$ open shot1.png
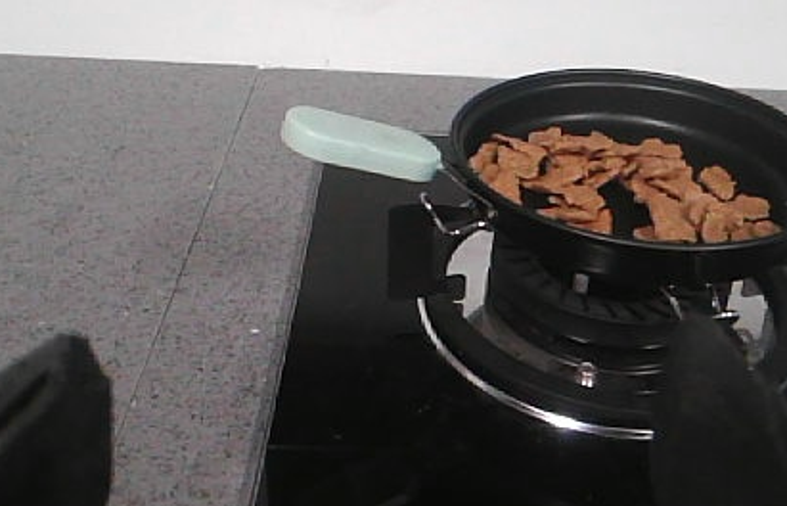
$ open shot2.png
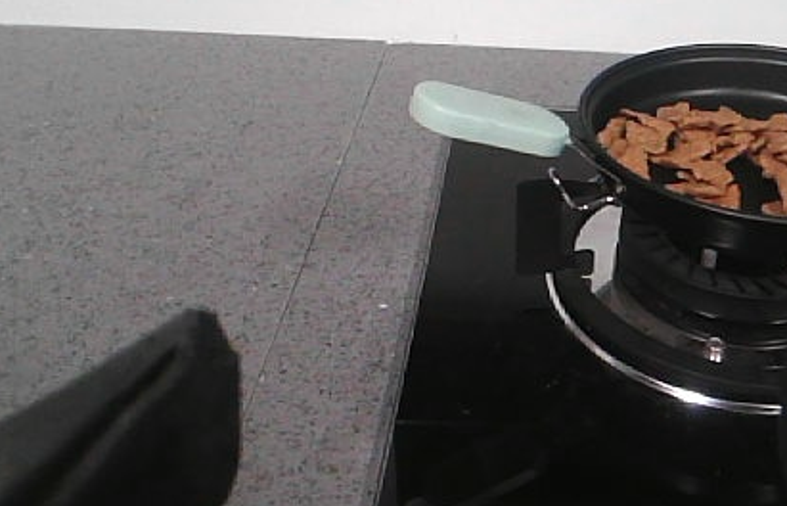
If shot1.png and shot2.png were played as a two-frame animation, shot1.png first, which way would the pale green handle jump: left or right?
Right
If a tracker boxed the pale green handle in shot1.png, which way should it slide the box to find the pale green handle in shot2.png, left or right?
Right
